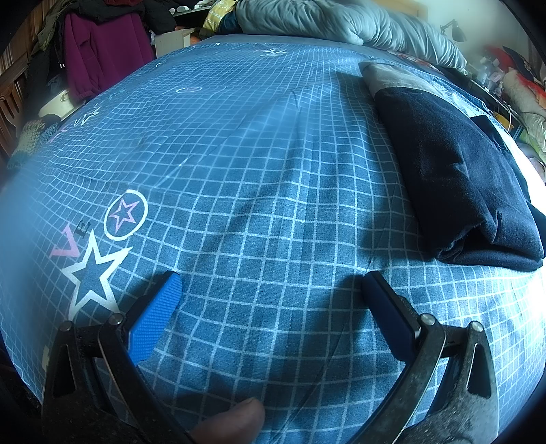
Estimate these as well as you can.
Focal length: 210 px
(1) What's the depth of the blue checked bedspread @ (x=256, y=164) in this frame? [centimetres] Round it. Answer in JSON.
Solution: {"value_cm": 16}
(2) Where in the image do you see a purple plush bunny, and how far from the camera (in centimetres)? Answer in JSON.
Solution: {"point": null, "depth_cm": null}
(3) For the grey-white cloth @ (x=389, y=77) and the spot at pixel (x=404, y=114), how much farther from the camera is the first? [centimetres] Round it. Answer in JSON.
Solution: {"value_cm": 6}
